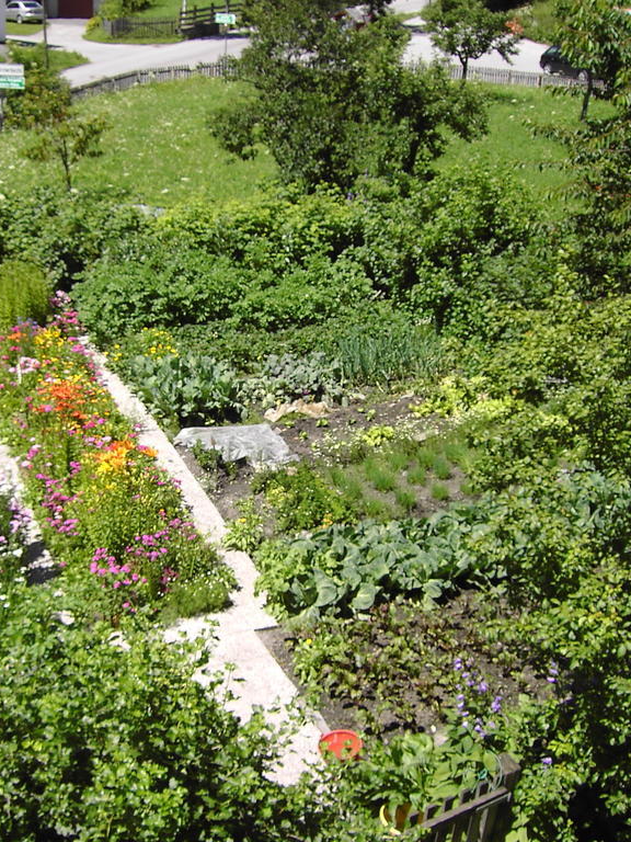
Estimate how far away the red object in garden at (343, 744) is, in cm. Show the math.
Edges: (318, 744), (363, 744)
True size: about 28.9 cm
Apparent size = 363 - 318 = 45 px
Focal length: about 980 px
Distance from the camera = focal length * true size / apparent size = 980 * 28.9 / 45 = 629.4 cm
